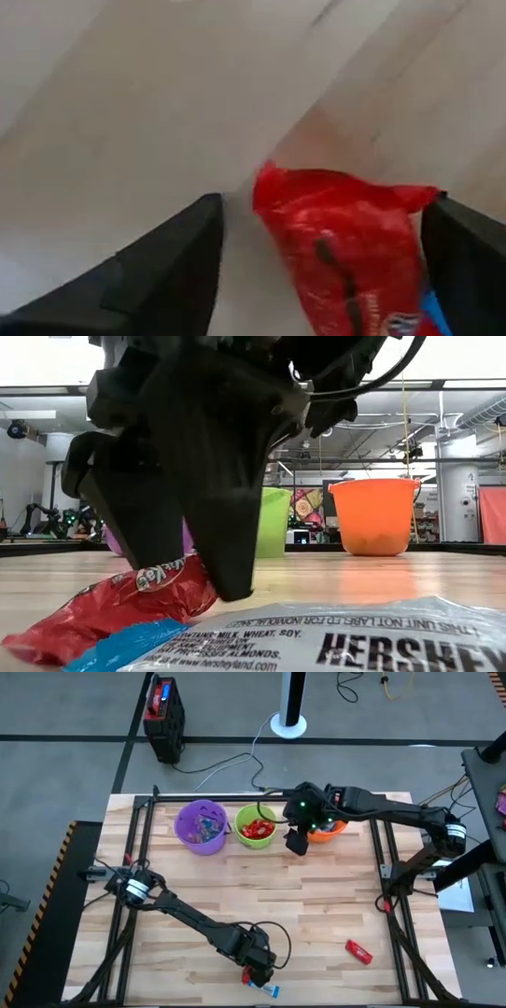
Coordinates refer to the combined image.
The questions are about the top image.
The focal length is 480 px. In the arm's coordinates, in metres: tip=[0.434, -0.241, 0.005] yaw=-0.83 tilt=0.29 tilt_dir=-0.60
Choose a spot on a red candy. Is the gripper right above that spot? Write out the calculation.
Red candy: pixel (350, 267)
Going straight down, the gripper lands at: (324, 214)
Gap right in the image ≈ -0.001 m
Gap up in the image ≈ -0.003 m
Image right, in the arm's axes = (cos(yaw), sin(yaw)) = (cos(-0.83), sin(-0.83)) = (0.675, -0.738)
Image up, in the arm's axes = (-sin(yaw), cos(yaw)) = (0.738, 0.675)
Move = gap right * image right + gap up * image up = -0.001 * (0.675, -0.738) + (-0.003) * (0.738, 0.675) = (-0.003, -0.001) m
Target = tip + move = (0.434, -0.241) + (-0.003, -0.001) = (0.431, -0.242) m
Distance to move = sqrt((-0.003)^2 + (-0.001)^2) = 0.003 m
Lined up (within 0.02 m)? 0.003 < 0.02, so yes
